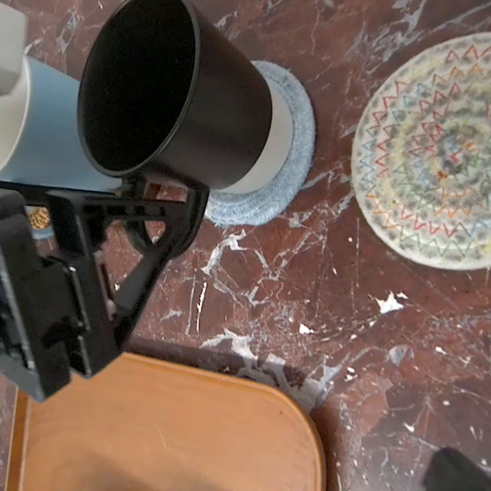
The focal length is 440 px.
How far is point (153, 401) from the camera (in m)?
0.318
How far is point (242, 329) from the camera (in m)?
0.282
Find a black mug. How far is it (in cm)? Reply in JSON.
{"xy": [211, 123], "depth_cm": 20.3}
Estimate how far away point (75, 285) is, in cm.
16.7
